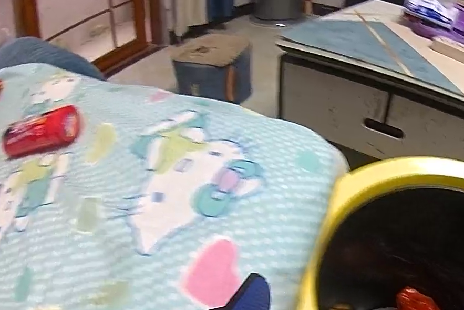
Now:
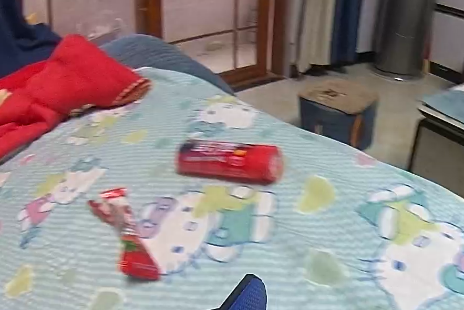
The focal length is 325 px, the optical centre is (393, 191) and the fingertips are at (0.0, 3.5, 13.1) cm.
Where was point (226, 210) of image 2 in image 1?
[33, 181]
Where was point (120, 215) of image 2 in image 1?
out of view
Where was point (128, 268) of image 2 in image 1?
out of view
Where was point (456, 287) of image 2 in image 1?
[209, 210]
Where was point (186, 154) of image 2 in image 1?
[8, 138]
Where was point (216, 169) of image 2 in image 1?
[28, 144]
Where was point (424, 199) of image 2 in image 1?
[205, 120]
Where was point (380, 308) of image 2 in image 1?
[124, 247]
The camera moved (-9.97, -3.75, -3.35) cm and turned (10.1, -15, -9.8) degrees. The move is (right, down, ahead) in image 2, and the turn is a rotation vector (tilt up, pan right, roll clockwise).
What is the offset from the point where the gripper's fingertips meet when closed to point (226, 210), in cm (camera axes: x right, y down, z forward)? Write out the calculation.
In image 1: (33, 181)
Lens distortion: too large to triangulate
Depth by eye ≈ 22.8 cm
Right of the camera ≈ -12.9 cm
Down from the camera ≈ 1.5 cm
From the fingertips = (right, down, depth) − fingertips = (-12.9, 1.5, 22.8) − (0.0, 3.5, 13.1) = (-12.9, -2.0, 9.7) cm
Between the fingers? no
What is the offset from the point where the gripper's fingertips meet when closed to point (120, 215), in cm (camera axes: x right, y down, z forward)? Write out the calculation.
In image 1: out of view, so can't triangulate
Depth by eye ≈ 18.0 cm
Right of the camera ≈ -20.6 cm
Down from the camera ≈ 1.8 cm
From the fingertips = (right, down, depth) − fingertips = (-20.6, 1.8, 18.0) − (0.0, 3.5, 13.1) = (-20.6, -1.7, 4.9) cm
Between the fingers? no
